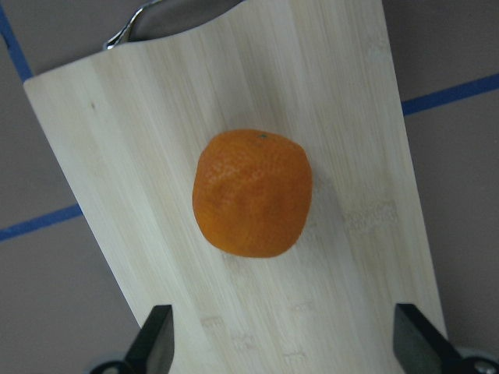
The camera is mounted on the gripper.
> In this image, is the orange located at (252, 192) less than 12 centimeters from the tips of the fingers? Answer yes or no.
yes
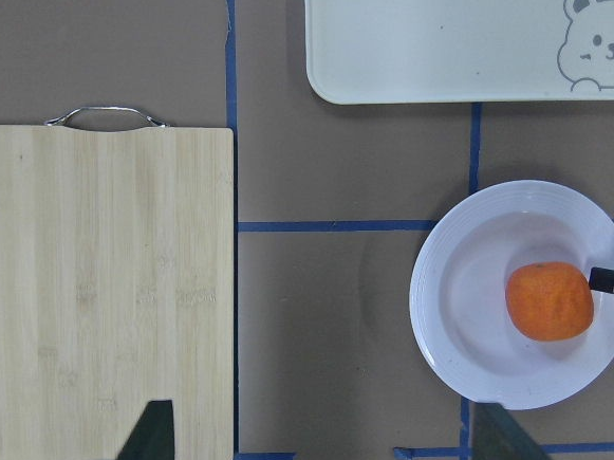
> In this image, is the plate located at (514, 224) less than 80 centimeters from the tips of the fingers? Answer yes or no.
yes
